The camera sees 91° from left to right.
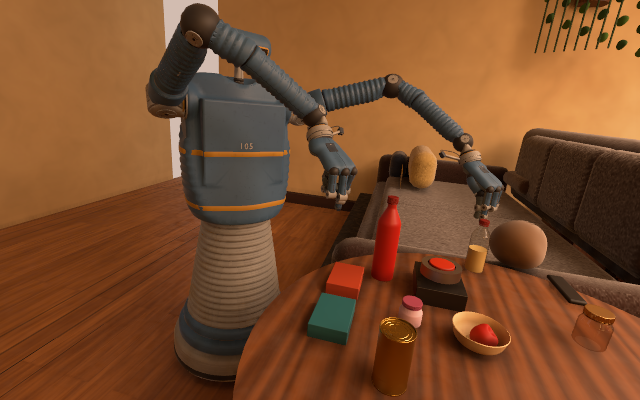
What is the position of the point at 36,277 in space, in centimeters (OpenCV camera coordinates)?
(-192.3, 52.6, 215.6)

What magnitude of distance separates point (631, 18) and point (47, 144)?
18.577 feet

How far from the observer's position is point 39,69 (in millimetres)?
2924

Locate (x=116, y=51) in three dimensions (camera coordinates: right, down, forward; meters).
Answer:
(-2.343, -1.710, 3.658)

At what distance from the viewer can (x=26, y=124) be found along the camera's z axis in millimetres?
2886

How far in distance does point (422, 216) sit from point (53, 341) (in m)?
2.215

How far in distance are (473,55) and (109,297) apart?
3.876 meters

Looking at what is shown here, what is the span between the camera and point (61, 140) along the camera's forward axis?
3205mm

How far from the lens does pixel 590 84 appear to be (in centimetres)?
316.1

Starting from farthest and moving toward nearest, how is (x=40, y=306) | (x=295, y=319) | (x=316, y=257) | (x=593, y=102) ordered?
(x=593, y=102) > (x=316, y=257) > (x=40, y=306) > (x=295, y=319)

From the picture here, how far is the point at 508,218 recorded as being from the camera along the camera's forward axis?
2.265m

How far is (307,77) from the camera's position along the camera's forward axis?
3.820 m

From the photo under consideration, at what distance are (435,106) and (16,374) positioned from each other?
222.0cm

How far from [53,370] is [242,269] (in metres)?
1.004

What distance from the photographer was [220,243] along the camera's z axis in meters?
1.397

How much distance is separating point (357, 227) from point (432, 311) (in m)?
1.857

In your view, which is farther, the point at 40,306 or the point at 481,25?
the point at 481,25

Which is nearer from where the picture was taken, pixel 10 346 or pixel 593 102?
pixel 10 346

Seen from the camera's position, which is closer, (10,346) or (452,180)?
(10,346)

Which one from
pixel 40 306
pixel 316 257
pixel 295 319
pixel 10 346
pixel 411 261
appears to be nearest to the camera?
pixel 295 319

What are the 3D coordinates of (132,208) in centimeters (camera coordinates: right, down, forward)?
(-209.6, 9.5, 355.1)

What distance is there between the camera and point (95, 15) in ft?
11.021

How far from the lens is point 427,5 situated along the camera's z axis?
332.7 centimetres
